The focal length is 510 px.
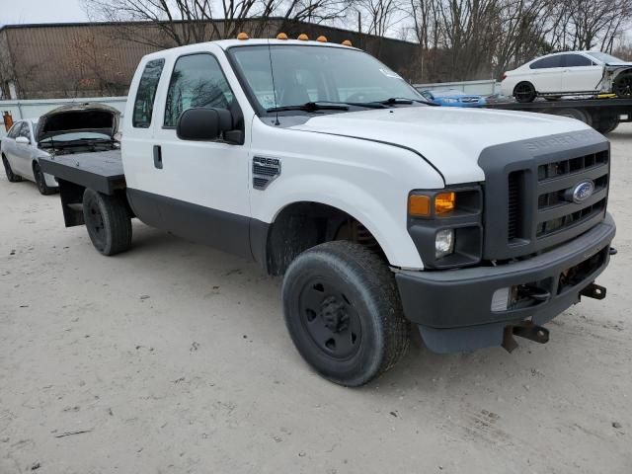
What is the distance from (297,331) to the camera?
10.8 ft

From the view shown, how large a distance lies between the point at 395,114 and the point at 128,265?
3.56 metres

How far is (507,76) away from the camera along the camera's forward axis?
1694 centimetres

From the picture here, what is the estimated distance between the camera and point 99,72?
3309 centimetres

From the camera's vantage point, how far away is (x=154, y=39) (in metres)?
32.8

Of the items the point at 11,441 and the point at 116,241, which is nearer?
the point at 11,441

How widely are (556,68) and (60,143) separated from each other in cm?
1398

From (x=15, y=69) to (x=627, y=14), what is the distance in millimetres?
44916

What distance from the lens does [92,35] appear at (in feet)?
113

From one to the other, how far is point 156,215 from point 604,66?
14.8m

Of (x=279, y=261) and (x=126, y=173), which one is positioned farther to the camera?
(x=126, y=173)

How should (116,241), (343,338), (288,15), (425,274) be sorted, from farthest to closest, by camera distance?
(288,15)
(116,241)
(343,338)
(425,274)

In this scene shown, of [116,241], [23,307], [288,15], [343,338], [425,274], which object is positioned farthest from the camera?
[288,15]

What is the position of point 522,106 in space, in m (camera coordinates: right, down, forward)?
(5.85, -3.70, 14.48)

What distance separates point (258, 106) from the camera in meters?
3.46

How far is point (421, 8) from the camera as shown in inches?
1463

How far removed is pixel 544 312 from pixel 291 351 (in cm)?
169

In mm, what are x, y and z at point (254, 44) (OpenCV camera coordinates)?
(-468, -1455, 3881)

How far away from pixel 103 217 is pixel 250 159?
2.88 meters

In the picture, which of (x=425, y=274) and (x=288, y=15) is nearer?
(x=425, y=274)

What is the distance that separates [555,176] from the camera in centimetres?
270

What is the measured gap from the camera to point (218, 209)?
3.82 metres

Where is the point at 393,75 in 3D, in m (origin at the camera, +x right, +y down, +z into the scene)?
(0.67, -1.40, 4.46)
